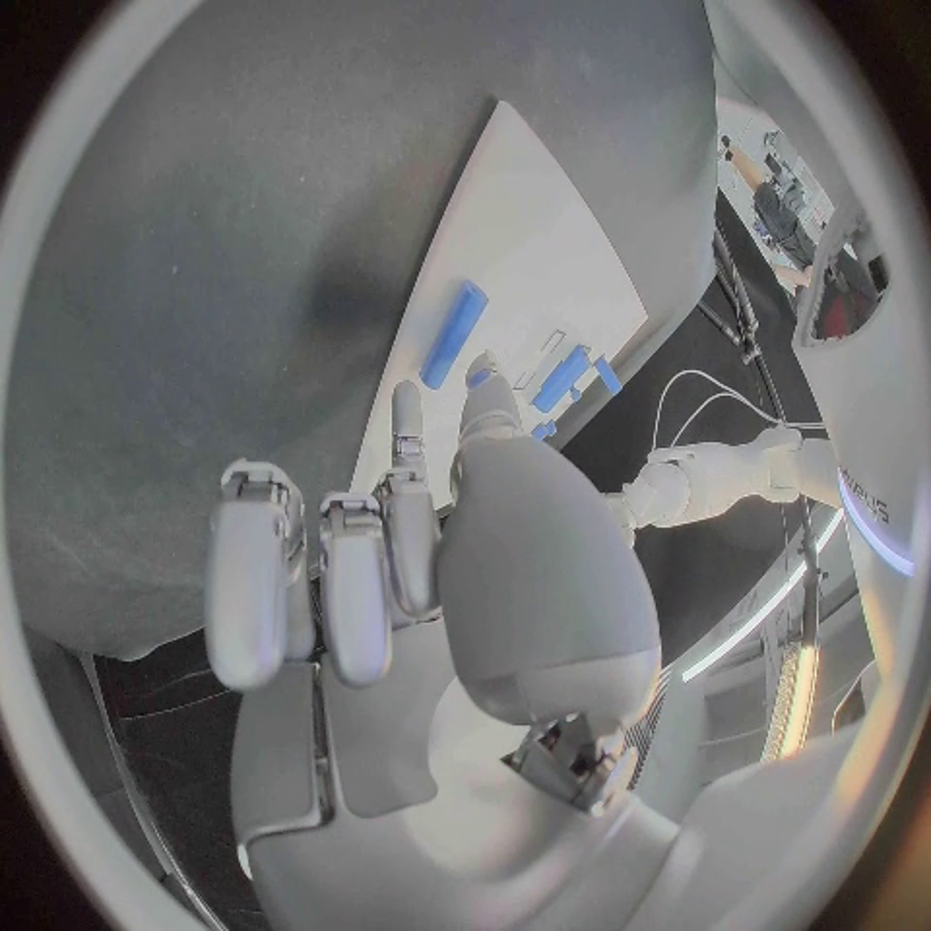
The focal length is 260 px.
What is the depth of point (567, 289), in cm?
16.2
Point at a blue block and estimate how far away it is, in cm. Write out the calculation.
Location: (456, 332)
Edges: (427, 386), (476, 287)
Span in pixels = sqrt((476 - 427)^2 + (386 - 287)^2) = 110 px
Physical span: about 5.0 cm
Distance = focal length * physical span / span in pixels = 260 * 5.0 / 110 = 11.8 cm
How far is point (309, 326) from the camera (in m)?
0.091
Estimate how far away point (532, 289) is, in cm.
14.5
